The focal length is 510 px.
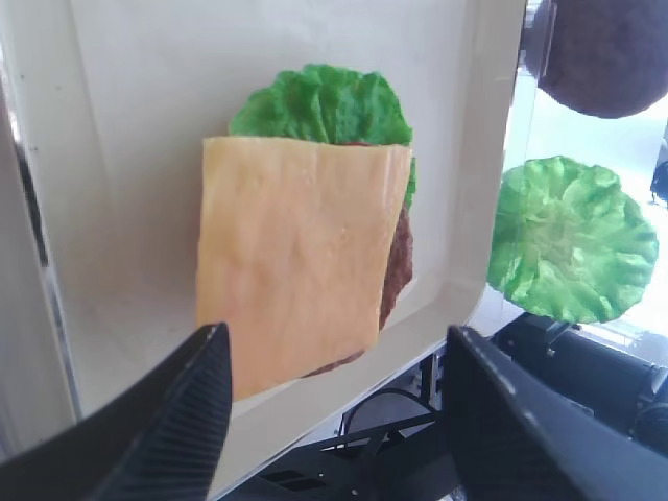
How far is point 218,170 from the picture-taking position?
14.2 cm

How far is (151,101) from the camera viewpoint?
174 mm

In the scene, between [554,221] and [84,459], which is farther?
[554,221]

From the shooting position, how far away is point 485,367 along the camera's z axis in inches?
3.72

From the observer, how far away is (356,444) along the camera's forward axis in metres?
0.583

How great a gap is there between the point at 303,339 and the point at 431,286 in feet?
0.555

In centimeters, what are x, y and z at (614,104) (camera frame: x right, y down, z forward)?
(16.1, -7.1, 29.7)

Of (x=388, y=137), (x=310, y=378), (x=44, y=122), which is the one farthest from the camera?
(x=310, y=378)

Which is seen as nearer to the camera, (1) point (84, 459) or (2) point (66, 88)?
(1) point (84, 459)

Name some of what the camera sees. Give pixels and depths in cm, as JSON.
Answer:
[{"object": "cheese", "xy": [297, 231], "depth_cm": 16.4}]

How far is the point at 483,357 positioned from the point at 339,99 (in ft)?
0.418

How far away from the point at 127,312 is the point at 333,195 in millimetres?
89

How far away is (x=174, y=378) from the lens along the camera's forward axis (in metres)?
0.090

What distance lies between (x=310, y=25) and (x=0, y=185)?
12.6 cm

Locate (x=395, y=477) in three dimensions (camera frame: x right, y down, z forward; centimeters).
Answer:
(5.6, 23.5, 48.7)

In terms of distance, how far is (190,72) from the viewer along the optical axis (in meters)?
0.180

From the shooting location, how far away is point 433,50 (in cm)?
26.4

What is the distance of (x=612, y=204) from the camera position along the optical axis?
12.49 inches
